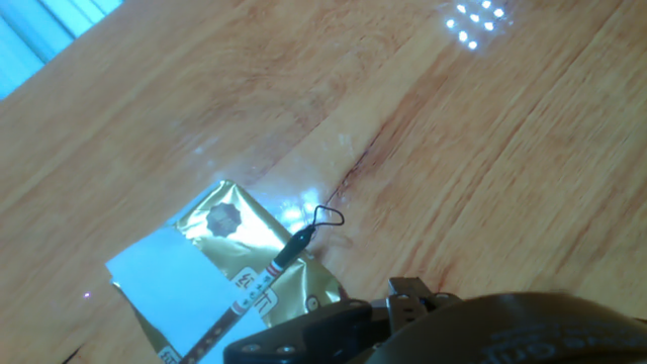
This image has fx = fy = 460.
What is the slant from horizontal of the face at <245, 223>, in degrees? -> 2
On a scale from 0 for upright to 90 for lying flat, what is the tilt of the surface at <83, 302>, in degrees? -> 90
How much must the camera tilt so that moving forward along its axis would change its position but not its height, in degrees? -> 80
